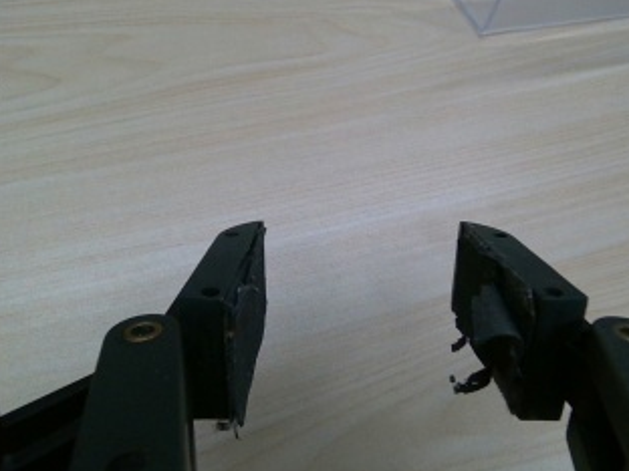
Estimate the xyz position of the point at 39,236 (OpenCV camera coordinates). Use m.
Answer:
(-0.092, 0.000, 0.148)

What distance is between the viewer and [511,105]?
195 mm

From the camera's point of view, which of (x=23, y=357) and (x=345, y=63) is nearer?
(x=23, y=357)

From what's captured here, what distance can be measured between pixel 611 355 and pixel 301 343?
0.090 metres

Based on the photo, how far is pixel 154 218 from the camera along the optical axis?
15.4 centimetres

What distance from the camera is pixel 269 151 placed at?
17.2 centimetres

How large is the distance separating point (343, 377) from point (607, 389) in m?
0.083

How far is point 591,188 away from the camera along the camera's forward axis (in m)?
0.176

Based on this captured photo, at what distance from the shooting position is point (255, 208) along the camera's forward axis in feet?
0.522

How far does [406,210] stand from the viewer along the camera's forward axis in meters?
0.164

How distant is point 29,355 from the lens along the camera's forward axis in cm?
13.0

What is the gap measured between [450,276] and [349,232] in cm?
3.9

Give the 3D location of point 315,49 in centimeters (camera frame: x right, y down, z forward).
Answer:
(0.1, -8.7, 20.3)

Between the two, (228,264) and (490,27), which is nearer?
(228,264)

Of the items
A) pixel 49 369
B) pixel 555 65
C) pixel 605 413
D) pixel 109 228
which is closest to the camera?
pixel 605 413

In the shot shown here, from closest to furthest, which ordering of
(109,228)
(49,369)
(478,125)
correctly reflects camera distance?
(49,369)
(109,228)
(478,125)

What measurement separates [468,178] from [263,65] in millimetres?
102

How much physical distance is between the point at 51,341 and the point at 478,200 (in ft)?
0.506

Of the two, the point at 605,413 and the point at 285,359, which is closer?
the point at 605,413

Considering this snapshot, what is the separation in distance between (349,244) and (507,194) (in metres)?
0.068

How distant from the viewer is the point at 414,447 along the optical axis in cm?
12.5

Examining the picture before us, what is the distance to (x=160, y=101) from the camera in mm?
181

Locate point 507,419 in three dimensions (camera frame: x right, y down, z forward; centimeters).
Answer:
(5.8, 5.6, 13.0)
